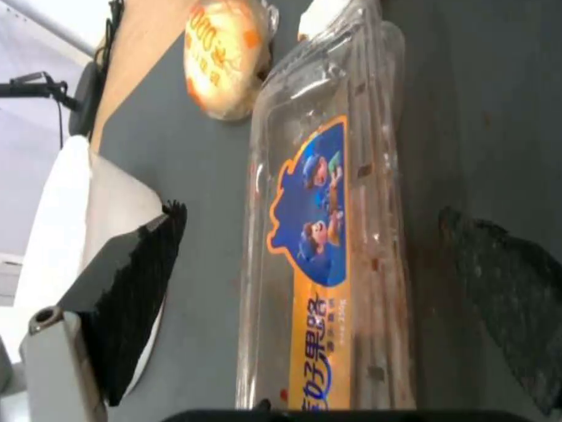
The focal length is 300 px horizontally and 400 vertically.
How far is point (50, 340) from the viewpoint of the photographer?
6.2cm

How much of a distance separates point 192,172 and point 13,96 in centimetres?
63.6

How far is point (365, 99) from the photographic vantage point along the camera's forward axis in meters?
0.150

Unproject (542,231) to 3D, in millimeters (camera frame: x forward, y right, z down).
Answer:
(118, 105, 6)

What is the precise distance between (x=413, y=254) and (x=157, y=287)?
119 millimetres

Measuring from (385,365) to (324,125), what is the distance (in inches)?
3.83

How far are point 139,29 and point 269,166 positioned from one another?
1.652 feet

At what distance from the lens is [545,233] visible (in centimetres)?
11.8

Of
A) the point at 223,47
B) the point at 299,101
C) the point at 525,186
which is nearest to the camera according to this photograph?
the point at 525,186

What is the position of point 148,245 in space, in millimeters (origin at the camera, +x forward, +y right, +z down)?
(93, -41, 8)

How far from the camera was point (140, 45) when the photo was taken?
53.2 cm

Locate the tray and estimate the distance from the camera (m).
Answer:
(334,239), 0.144 m

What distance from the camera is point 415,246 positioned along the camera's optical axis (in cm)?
15.0

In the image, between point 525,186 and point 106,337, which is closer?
point 106,337

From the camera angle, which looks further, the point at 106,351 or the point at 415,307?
the point at 415,307

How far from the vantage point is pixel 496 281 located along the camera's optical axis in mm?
85

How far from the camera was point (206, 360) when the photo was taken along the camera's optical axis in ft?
0.777

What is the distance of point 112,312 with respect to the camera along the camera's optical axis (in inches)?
2.94
